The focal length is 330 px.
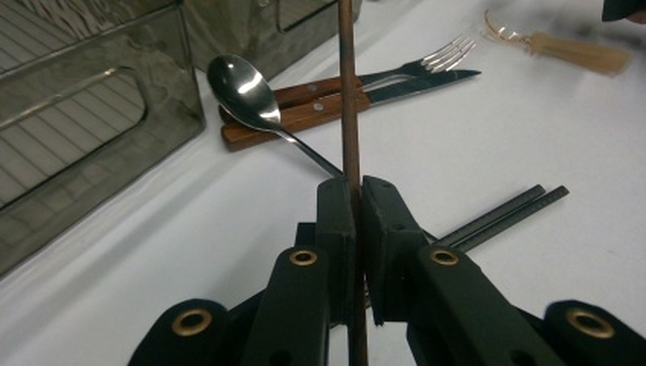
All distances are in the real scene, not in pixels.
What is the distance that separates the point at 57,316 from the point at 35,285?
0.02 meters

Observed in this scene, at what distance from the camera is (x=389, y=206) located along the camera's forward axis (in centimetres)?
8.2

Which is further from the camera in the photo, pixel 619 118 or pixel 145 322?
pixel 619 118

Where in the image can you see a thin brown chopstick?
(348,99)

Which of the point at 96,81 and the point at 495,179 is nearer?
the point at 96,81

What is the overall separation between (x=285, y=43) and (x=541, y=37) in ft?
0.79

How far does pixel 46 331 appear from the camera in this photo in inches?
5.13

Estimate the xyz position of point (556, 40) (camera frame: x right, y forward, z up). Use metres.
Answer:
(0.212, 0.297, 0.129)

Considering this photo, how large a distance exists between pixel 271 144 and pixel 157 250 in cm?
8.6

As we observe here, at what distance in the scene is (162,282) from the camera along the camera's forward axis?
5.76 inches

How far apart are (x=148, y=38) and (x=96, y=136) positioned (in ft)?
0.27

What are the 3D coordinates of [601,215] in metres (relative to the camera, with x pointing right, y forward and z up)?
(0.167, 0.198, -0.020)

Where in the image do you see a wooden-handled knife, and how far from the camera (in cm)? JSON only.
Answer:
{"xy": [305, 115], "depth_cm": 20.6}

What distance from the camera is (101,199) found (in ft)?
0.53

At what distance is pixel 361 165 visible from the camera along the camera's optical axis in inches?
7.84

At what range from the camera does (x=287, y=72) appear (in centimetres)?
24.2

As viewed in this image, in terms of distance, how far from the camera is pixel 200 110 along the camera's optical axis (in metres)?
0.19

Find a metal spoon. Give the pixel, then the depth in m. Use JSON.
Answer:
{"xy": [243, 90], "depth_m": 0.186}

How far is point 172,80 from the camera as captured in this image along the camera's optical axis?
16.0 cm

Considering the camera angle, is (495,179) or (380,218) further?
(495,179)
